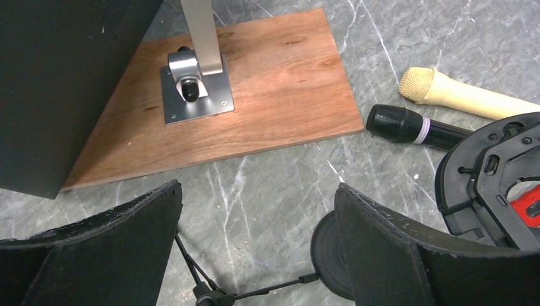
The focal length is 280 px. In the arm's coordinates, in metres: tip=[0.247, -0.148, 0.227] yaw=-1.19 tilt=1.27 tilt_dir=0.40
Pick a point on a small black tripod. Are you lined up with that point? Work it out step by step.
Small black tripod: at (207, 293)
Spot straight below the gripper: (271, 231)
Error right in the picture: about -0.060 m
Error up in the picture: about -0.067 m
Picture right, in the arm's axes = (cos(yaw), sin(yaw)) = (cos(-1.19), sin(-1.19)) = (0.372, -0.928)
Picture up, in the arm's axes = (-sin(yaw), cos(yaw)) = (0.928, 0.372)
Move = error right * picture right + error up * picture up = -0.060 * (0.372, -0.928) + (-0.067) * (0.928, 0.372) = (-0.084, 0.031) m
New position = tip + move = (0.247, -0.148) + (-0.084, 0.031) = (0.163, -0.117) m
Length of the move = sqrt((-0.084)^2 + 0.031^2) = 0.090 m
Lined up (within 0.02 m)? 0.090 >= 0.02, so no
